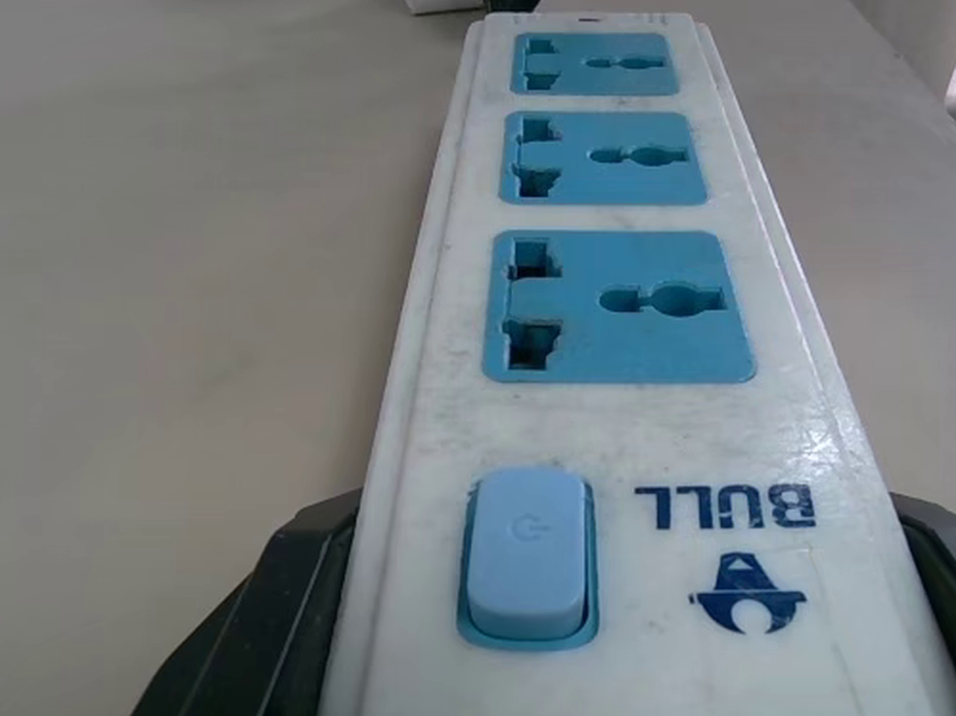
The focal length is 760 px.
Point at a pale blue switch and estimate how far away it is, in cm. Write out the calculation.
Pixel: (525, 584)
Endpoints: (469, 552), (587, 555)
Apparent size = √((587 − 469)² + (555 − 552)²) = 118 px
Real size ≈ 1.1 cm
Depth = focal length × real size / apparent size = 760 × 1.1 / 118 = 7.1 cm
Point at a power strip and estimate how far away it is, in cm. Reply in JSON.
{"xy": [637, 628], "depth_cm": 6.7}
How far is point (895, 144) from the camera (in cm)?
20.0
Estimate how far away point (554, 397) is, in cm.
8.8
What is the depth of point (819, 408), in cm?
8.6
